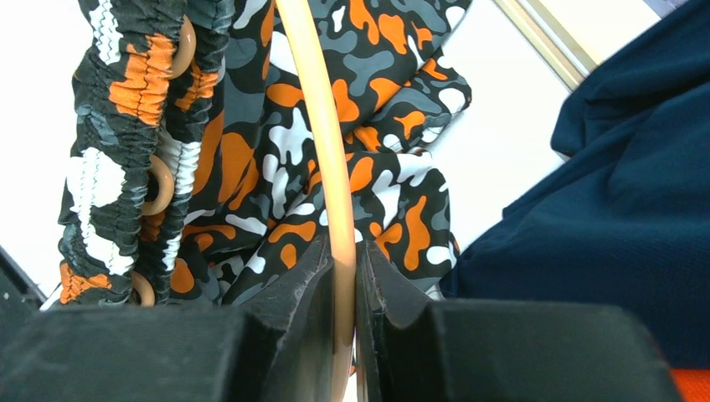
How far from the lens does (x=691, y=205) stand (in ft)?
0.611

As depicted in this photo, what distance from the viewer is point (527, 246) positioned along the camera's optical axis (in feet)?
0.778

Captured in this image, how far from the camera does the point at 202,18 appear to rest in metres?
0.103

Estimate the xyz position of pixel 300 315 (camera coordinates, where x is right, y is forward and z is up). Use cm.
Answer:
(-1.0, 6.9, -2.2)

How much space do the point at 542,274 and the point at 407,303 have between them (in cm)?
17.6

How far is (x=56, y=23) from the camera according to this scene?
0.342 metres

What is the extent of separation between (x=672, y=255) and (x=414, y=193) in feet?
0.622

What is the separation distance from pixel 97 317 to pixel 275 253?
0.251 metres

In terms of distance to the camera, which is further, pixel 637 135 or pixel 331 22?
pixel 331 22

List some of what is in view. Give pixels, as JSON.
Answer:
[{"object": "hanger", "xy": [322, 126]}]

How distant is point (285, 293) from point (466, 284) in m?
0.247

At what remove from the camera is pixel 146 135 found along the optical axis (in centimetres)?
10.4

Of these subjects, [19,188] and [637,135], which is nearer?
[637,135]

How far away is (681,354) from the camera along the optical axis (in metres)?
0.160

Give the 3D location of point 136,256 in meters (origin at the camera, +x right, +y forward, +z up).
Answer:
(-0.071, 0.117, -0.019)

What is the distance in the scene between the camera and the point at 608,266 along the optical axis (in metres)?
0.179

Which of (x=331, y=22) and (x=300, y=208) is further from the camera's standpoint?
(x=331, y=22)

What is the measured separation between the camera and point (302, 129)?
290 millimetres
